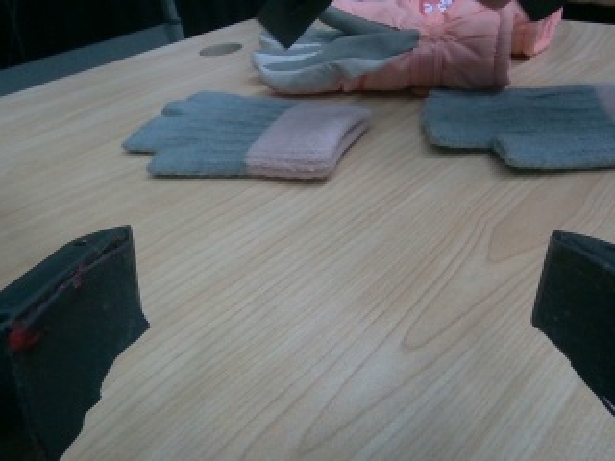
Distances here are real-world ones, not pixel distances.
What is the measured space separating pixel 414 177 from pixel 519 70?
18.6 cm

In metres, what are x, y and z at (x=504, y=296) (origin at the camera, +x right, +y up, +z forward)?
(0.076, -0.026, 0.162)

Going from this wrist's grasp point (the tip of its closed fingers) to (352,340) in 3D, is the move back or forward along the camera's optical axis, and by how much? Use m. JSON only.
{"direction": "forward", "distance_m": 0.039}

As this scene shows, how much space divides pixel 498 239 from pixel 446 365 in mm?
73

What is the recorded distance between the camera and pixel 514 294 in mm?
163

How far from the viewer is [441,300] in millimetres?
164

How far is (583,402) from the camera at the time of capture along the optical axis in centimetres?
12.8

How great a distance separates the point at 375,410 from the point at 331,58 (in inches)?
10.35

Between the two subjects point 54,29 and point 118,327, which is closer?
point 118,327

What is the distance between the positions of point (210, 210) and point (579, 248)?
7.10 inches

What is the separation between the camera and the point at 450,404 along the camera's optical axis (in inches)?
5.16

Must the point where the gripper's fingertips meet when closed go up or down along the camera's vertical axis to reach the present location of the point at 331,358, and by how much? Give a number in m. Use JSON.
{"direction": "down", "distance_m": 0.038}

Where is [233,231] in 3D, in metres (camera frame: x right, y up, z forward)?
(-0.037, 0.000, 0.209)

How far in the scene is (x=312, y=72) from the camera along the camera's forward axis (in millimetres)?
317

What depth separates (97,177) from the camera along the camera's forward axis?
0.265m

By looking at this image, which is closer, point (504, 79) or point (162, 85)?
point (504, 79)

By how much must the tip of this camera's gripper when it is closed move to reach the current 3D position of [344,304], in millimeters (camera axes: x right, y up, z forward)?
(8, -22, 52)

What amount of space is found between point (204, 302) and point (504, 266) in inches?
4.95

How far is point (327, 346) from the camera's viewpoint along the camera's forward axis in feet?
0.497

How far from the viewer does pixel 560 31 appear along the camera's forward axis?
1.336ft

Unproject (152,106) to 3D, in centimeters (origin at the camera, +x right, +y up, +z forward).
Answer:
(-13.3, 10.6, 35.4)

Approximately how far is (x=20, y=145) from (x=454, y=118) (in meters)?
0.320

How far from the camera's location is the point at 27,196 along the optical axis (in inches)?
10.03

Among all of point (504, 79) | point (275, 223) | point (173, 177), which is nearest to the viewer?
point (275, 223)

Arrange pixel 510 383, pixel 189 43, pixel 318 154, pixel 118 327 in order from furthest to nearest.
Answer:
1. pixel 189 43
2. pixel 318 154
3. pixel 510 383
4. pixel 118 327

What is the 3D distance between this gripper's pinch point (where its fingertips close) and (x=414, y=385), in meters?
0.057
